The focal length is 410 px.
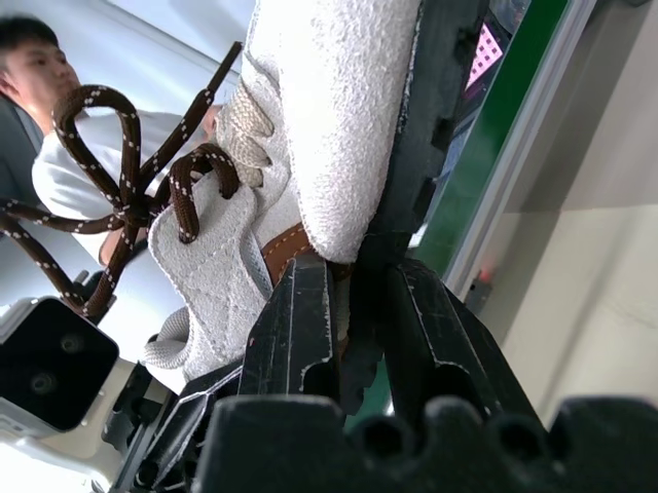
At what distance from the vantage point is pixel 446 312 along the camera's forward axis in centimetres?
7.2

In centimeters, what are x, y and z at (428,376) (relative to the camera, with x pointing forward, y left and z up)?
(6.5, -1.7, -2.1)

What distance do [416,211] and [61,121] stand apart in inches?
4.48

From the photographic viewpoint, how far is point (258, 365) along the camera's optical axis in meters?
0.063

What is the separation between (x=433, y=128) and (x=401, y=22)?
19 mm

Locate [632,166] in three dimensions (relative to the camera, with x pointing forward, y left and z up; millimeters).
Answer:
(301, -232, 60)

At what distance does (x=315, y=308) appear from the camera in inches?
2.77

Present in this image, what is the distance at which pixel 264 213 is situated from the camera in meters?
0.115

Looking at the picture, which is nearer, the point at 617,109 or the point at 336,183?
the point at 336,183

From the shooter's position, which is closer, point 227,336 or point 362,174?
point 362,174

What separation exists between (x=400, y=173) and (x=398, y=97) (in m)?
0.014

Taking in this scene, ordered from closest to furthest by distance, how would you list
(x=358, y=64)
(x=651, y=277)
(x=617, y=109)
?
(x=358, y=64), (x=651, y=277), (x=617, y=109)

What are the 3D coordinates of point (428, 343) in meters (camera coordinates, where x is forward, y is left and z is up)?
(0.066, -0.017, -0.016)

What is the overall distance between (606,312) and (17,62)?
1.183 m

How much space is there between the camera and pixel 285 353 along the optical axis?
0.207 ft

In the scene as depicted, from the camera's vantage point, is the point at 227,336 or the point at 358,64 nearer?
the point at 358,64

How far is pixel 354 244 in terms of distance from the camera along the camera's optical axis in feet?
0.278

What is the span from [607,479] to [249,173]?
3.95 inches

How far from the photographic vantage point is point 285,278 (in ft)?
0.262

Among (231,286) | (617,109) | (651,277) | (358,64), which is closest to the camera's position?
(358,64)

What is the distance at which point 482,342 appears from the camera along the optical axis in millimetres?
68

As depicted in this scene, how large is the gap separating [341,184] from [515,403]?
48 millimetres

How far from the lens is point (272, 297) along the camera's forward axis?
0.250 feet
